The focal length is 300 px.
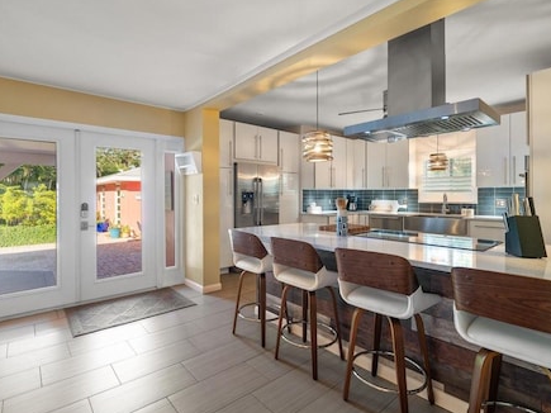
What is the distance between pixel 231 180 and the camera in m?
4.64

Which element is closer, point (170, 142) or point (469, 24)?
point (469, 24)

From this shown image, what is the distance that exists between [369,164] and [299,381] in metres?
4.61

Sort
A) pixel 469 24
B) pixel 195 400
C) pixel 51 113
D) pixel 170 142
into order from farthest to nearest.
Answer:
1. pixel 170 142
2. pixel 51 113
3. pixel 469 24
4. pixel 195 400

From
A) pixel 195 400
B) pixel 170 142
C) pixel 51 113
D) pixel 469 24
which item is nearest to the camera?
pixel 195 400

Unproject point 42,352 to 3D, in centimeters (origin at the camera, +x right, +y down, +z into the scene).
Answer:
(-193, 120, 235)

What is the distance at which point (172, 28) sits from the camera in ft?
7.14

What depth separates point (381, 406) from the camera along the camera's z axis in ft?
6.18

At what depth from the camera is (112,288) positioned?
11.9ft

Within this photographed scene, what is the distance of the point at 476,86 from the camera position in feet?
12.4

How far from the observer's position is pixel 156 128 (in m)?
3.93

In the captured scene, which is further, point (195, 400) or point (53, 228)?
point (53, 228)

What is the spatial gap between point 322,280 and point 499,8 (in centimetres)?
232

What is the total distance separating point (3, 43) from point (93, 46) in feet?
2.30

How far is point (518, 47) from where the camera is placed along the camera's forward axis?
283 cm

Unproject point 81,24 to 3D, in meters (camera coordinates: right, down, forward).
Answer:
(-1.42, -1.33, 2.07)

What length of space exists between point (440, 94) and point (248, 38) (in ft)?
5.14

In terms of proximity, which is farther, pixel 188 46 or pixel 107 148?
pixel 107 148

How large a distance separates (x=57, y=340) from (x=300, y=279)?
2.27 meters

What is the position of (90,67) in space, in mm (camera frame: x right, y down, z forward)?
(-1798, -1344, 2754)

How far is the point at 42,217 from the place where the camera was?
10.4 feet

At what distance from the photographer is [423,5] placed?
71.6 inches

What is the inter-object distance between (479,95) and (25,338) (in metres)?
5.85
